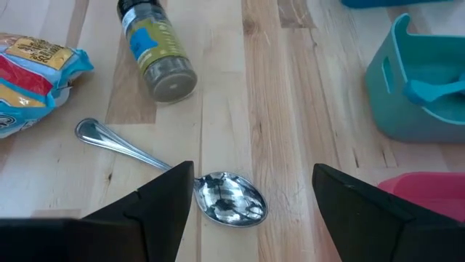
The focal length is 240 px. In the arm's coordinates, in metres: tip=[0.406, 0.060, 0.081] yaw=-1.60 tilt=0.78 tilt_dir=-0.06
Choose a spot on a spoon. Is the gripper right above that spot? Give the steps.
Spoon: pixel (231, 202)
Where the gripper would land: (244, 197)
Error right in the picture ≈ -0.009 m
Error up in the picture ≈ -0.003 m
Picture right, in the arm's axes = (cos(yaw), sin(yaw)) = (cos(-1.60), sin(-1.60)) = (-0.029, -1.000)
Picture up, in the arm's axes = (-sin(yaw), cos(yaw)) = (1.000, -0.029)
Move = error right × picture right + error up × picture up = -0.009 × (-0.029, -1.000) + (-0.003) × (1.000, -0.029) = (-0.003, 0.009) m
New position = tip + move = (0.406, 0.060) + (-0.003, 0.009) = (0.403, 0.069) m
Distance to move = √((-0.003)² + 0.009²) = 0.009 m
Lined up (within 0.02 m)? 0.009 < 0.02, so yes
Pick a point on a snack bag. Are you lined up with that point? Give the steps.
Snack bag: pixel (41, 65)
Where the gripper would land: (244, 197)
Error right in the picture ≈ -0.165 m
Error up in the picture ≈ 0.099 m
Picture right, in the arm's axes = (cos(yaw), sin(yaw)) = (cos(-1.60), sin(-1.60)) = (-0.029, -1.000)
Picture up, in the arm's axes = (-sin(yaw), cos(yaw)) = (1.000, -0.029)
Move = error right × picture right + error up × picture up = -0.165 × (-0.029, -1.000) + 0.099 × (1.000, -0.029) = (0.104, 0.162) m
New position = tip + move = (0.406, 0.060) + (0.104, 0.162) = (0.510, 0.222) m
Distance to move = √(0.104² + 0.162²) = 0.193 m
Lined up (within 0.02 m)? 0.193 ≥ 0.02, so no
